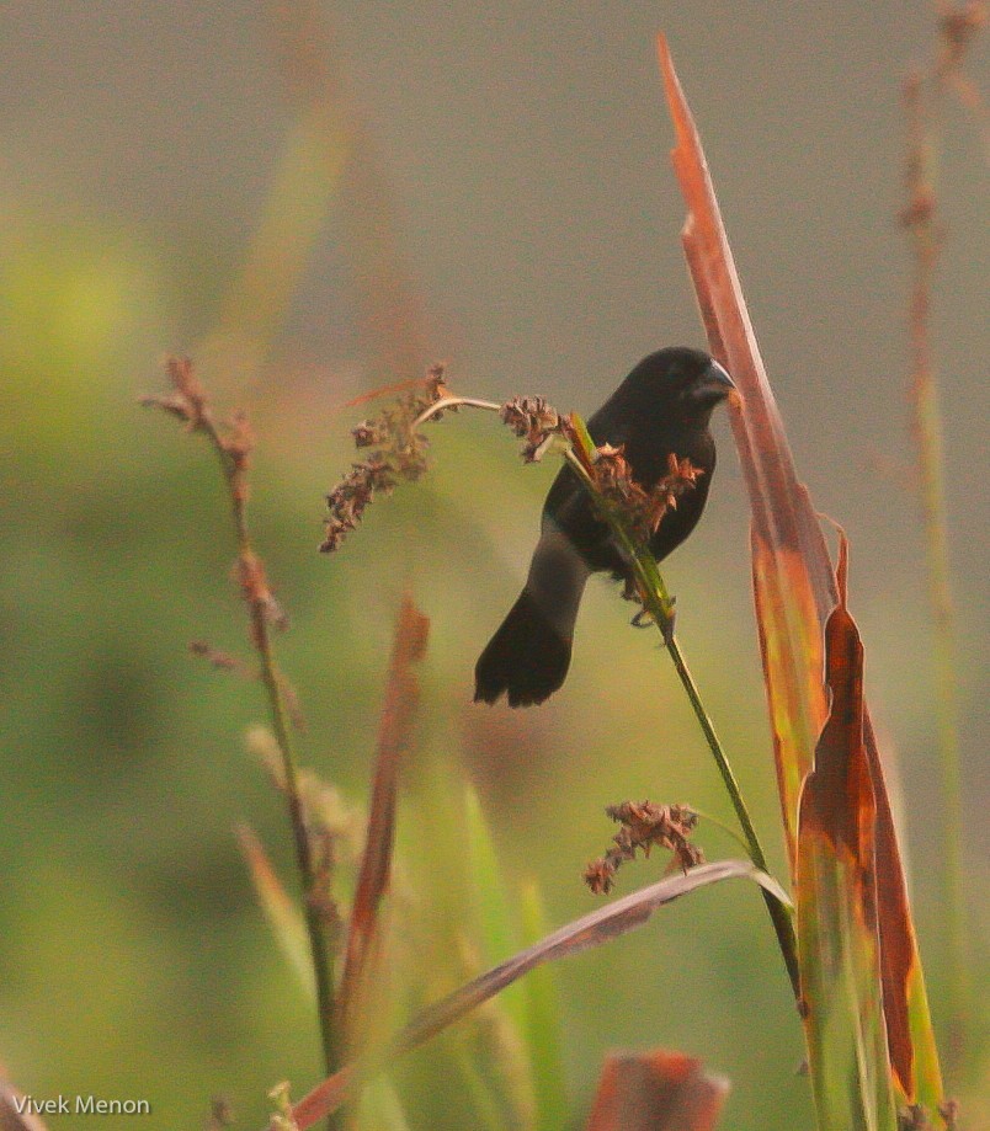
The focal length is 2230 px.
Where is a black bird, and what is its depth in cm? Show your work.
Pixel: (585, 538)
Edge pixels: (494, 700), (706, 353)
Span in the image = √((706 − 494)² + (700 − 353)²) = 407 px
True span ≈ 9.3 cm
Distance from the camera = focal length × true span ÷ span in the image = 2230 × 9.3 ÷ 407 = 51.0 cm
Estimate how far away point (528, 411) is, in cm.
39.8
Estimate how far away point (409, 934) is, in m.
0.541
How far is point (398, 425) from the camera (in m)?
0.404
